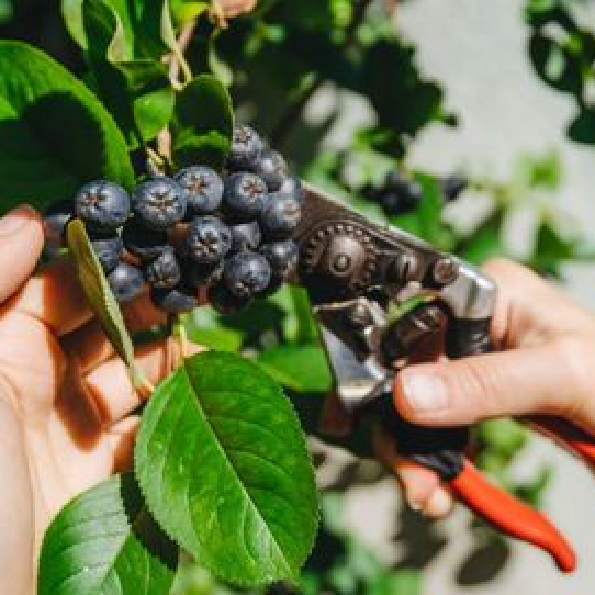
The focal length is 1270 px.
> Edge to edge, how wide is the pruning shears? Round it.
Roughly 6 centimeters.
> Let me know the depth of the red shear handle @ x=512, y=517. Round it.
Roughly 47 centimeters.
